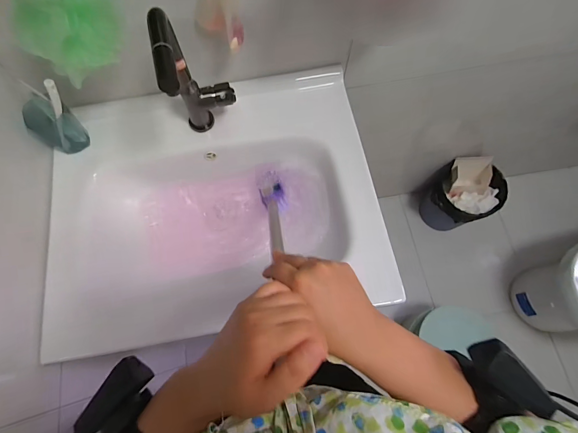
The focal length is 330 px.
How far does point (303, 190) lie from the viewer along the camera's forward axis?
2.277 feet

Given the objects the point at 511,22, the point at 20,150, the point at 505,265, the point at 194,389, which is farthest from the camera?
the point at 505,265

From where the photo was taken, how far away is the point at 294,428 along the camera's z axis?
25.0cm

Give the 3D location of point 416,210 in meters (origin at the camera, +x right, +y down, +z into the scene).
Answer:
(0.622, -0.032, 1.656)

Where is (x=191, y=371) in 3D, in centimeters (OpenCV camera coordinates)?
(-8.4, 13.2, 27.4)

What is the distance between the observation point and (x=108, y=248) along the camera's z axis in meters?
0.645

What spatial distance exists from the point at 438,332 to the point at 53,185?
124.7cm

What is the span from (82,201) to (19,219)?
0.105m

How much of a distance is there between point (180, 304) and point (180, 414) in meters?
0.389

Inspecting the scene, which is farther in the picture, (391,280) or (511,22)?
(511,22)

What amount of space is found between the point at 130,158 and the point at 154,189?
0.080m

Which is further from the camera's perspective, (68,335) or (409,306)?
(409,306)

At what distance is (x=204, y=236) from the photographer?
731mm

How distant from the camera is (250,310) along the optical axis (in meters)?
0.264

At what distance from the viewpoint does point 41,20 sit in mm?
390

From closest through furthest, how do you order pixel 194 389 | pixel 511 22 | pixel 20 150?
pixel 194 389, pixel 20 150, pixel 511 22

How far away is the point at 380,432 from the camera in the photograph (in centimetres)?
23.0

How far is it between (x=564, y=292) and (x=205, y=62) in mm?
1292

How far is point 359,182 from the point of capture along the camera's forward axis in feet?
2.011

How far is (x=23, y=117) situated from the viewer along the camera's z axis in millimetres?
540

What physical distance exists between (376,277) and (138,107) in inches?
22.93

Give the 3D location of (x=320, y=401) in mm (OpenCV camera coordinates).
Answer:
(25, 150, 268)

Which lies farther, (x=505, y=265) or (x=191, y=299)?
(x=505, y=265)
